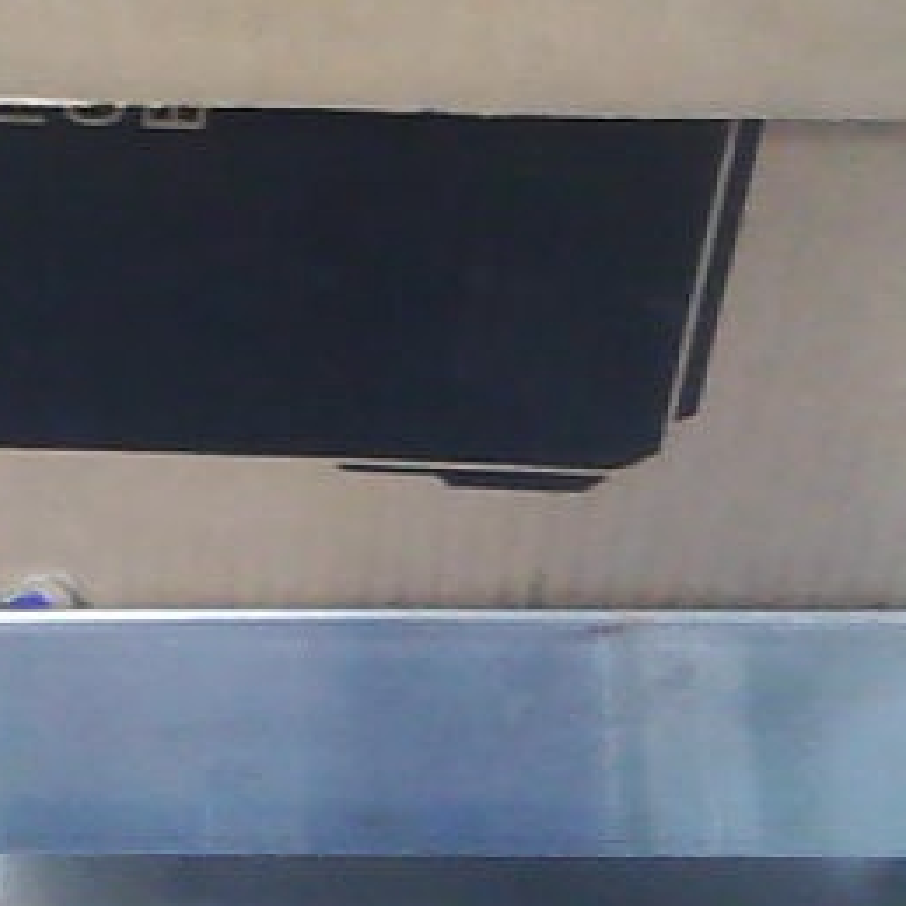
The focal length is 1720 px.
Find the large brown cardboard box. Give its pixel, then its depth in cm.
(746, 12), 24.0 cm
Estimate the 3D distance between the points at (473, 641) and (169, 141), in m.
0.114
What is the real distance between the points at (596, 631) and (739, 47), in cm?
12.1
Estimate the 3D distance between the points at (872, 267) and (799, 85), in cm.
4.5
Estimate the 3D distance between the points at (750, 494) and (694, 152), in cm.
7.1
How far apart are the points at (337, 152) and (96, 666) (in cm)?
11.4
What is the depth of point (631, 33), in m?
0.241
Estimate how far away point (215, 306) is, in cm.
28.2
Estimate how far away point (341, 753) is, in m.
0.329
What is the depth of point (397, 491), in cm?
30.1
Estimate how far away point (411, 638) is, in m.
0.314
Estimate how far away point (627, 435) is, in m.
0.293
